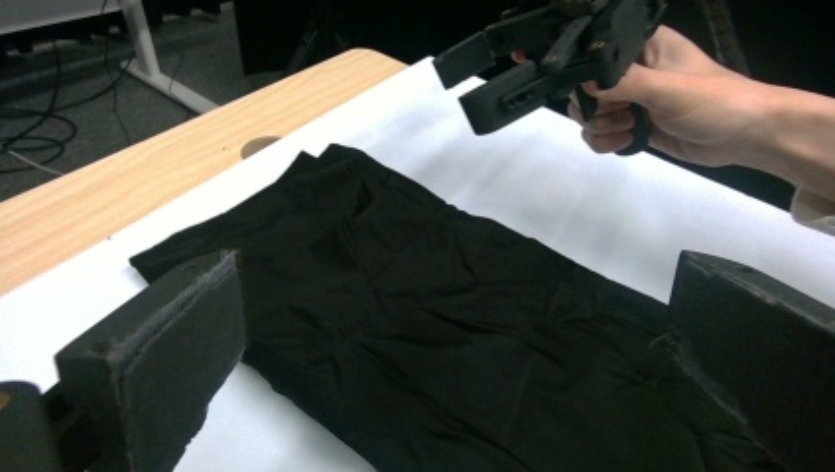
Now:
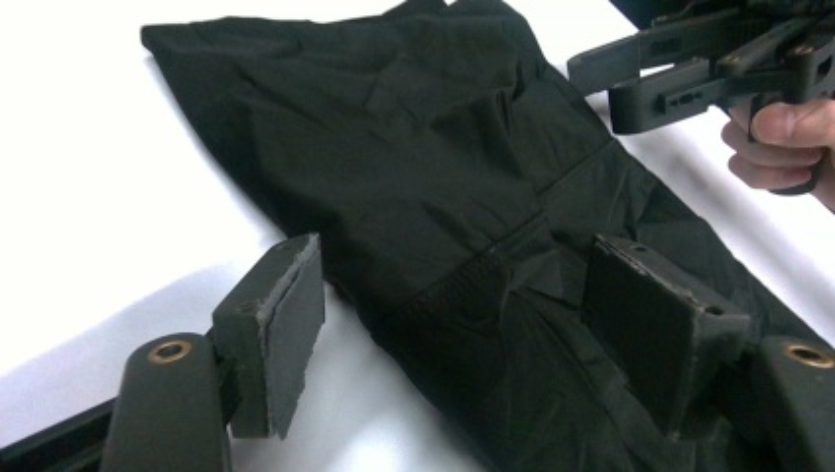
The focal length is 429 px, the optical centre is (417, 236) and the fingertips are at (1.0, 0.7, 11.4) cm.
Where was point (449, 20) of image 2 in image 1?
[314, 174]
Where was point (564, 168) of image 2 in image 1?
[401, 246]
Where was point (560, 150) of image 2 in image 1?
[397, 235]
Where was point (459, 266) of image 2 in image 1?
[307, 336]
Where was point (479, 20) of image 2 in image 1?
[333, 167]
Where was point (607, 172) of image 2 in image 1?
[438, 235]
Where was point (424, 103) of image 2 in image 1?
[304, 235]
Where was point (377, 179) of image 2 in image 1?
[269, 299]
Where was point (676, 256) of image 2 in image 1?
[509, 276]
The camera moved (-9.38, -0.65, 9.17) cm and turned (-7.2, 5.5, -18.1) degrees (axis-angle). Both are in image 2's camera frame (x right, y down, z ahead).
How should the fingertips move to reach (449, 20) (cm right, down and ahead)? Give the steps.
Same point in image 1: (314, 174)
Lens distortion: small
Without the rotation = (314, 174) rotated by (7.2, -5.5, 18.1) degrees = (301, 78)
Disparity in x = 301 - 449 = -148 px
Pixels from centre = 301 - 417 = -116 px
Depth = (focal length · move right - pixels from centre · move ahead) / disparity = (429 · (-9.38) - (-116) · 9.17) / (-148) = (-4024.02 - (-1063.72)) / (-148) = -2960.3 / (-148) = 20.0 cm
Right of the camera = (x - centre x) · depth / focal length = (449 - 417) · 20.0 / 429 = 1.5 cm
Down from the camera = (y - centre y) · depth / focal length = (20 - 236) · 20.0 / 429 = -10.1 cm
From the fingertips = (right, down, depth) - fingertips = (1.5, -10.1, 20.0) - (1.0, 0.7, 11.4) = (0.5, -10.8, 8.6) cm
Between the fingers? no
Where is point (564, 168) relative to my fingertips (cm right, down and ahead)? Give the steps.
Same point in image 1: (401, 246)
Lens distortion: small
Without the rotation = (401, 246) rotated by (7.2, -5.5, 18.1) degrees = (366, 181)
Disparity in x = 366 - 564 = -198 px
Pixels from centre = 366 - 417 = -51 px
Depth = (focal length · move right - pixels from centre · move ahead) / disparity = (429 · (-9.38) - (-51) · 9.17) / (-198) = (-4024.02 - (-467.67)) / (-198) = -3556.35 / (-198) = 18.0 cm
Right of the camera = (x - centre x) · depth / focal length = (564 - 417) · 18.0 / 429 = 6.2 cm
Down from the camera = (y - centre y) · depth / focal length = (168 - 236) · 18.0 / 429 = -2.9 cm
From the fingertips = (right, down, depth) - fingertips = (6.2, -2.9, 18.0) - (1.0, 0.7, 11.4) = (5.2, -3.6, 6.6) cm
Between the fingers? no
